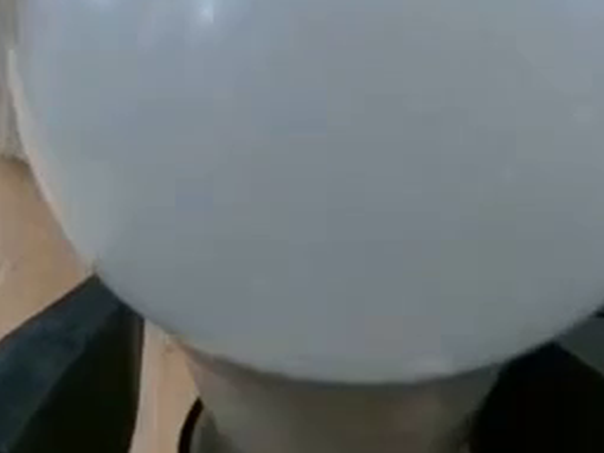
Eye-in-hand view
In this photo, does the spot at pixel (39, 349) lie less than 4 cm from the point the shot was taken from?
no

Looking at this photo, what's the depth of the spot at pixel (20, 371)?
roughly 7.1 cm

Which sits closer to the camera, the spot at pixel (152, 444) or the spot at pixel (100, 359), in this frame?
the spot at pixel (100, 359)

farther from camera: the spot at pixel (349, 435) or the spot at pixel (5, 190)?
the spot at pixel (5, 190)

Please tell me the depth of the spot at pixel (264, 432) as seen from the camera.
roughly 8.1 cm

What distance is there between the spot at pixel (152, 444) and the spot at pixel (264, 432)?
roughly 12.1 cm

